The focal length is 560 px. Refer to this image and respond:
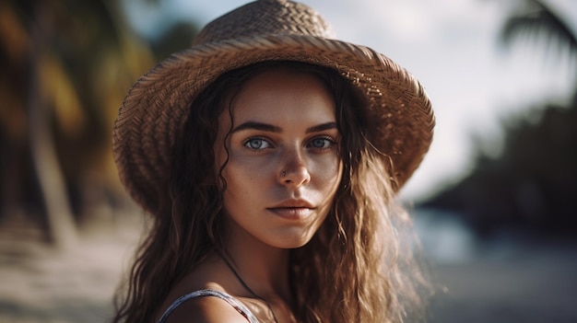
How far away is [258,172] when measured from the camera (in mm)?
1634

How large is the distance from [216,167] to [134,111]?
32cm

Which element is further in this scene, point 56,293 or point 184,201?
point 56,293

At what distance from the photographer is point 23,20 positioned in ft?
34.1

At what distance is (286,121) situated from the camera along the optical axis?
1641mm

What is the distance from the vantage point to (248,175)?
5.41 ft

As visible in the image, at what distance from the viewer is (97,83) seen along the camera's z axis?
1386cm

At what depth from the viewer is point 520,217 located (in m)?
17.8

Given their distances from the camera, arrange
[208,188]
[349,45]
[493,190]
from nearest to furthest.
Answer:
[349,45] < [208,188] < [493,190]

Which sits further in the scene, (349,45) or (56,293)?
(56,293)

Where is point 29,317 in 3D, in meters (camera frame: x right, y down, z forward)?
(-2.66, 1.60, 5.71)

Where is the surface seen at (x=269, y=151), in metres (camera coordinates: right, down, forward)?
(-0.06, -0.03, 1.65)

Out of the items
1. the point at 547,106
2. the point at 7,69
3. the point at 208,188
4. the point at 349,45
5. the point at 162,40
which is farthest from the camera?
the point at 162,40

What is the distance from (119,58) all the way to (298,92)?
396 inches

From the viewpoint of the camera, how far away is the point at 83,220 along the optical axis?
1991cm

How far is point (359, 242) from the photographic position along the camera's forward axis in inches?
80.0

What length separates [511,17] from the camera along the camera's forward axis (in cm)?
913

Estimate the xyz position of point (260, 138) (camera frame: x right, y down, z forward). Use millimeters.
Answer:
(-84, -69, 1665)

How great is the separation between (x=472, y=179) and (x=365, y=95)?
62.9 ft

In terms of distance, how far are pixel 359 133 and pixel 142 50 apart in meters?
12.2

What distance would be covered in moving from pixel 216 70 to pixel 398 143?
81 centimetres

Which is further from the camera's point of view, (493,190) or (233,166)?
(493,190)

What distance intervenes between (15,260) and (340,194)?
335 inches
